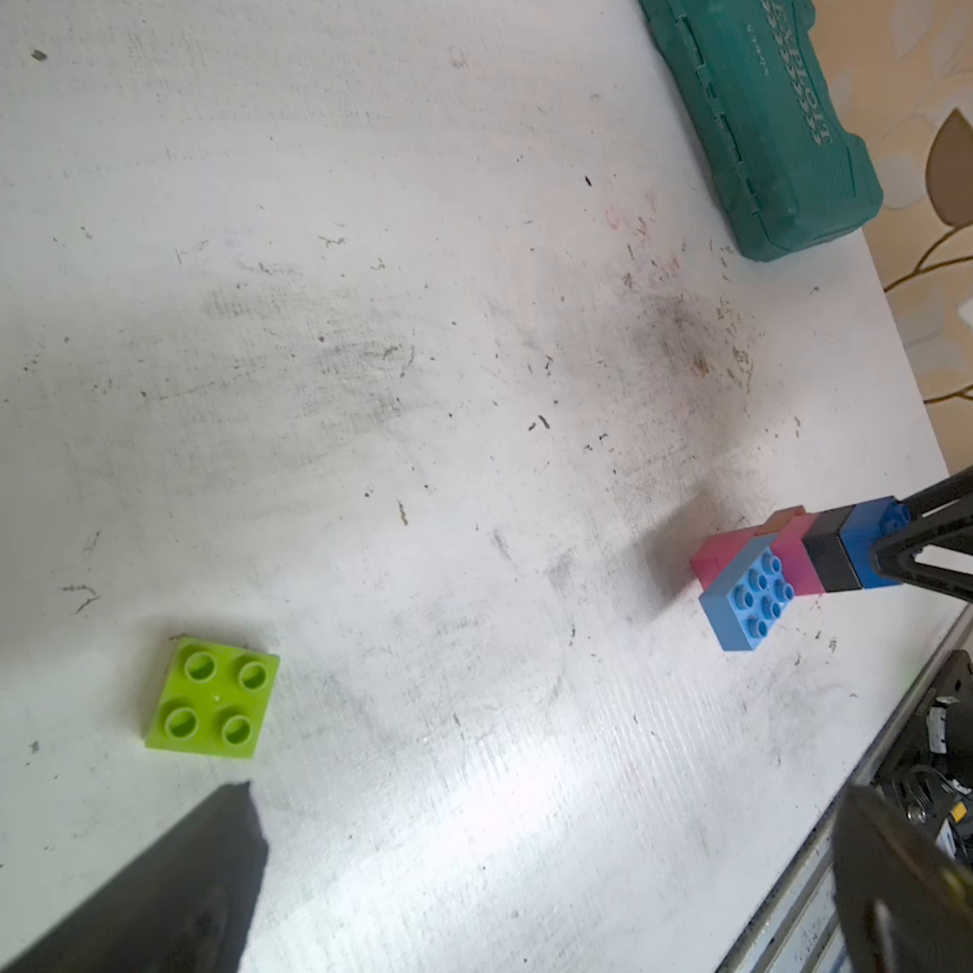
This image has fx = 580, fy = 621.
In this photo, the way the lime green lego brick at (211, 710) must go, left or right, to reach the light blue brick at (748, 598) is right.
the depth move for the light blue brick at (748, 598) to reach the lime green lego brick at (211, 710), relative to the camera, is closer
